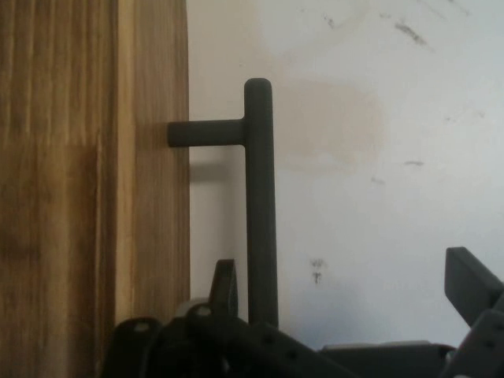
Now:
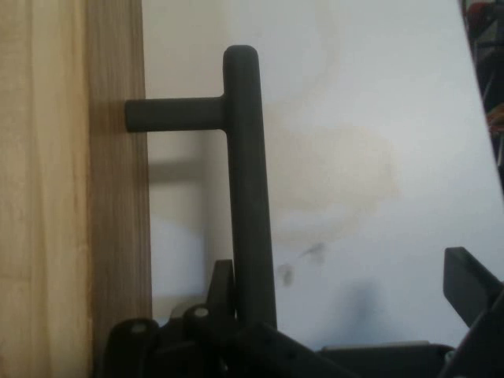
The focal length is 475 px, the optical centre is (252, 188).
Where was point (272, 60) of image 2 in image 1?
out of view
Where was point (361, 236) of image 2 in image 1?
out of view
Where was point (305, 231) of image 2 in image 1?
out of view
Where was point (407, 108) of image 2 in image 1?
out of view
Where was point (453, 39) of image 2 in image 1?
out of view
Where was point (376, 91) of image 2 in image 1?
out of view
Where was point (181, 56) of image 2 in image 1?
out of view
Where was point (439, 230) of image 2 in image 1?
out of view
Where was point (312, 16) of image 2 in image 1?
out of view
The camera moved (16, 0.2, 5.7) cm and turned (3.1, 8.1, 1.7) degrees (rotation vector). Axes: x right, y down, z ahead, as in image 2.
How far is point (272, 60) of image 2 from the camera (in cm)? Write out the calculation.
Same point in image 1: out of view, so can't triangulate
Depth ≈ 27.5 cm
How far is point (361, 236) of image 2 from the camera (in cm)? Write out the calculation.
Same point in image 1: out of view, so can't triangulate
Depth ≈ 26.1 cm
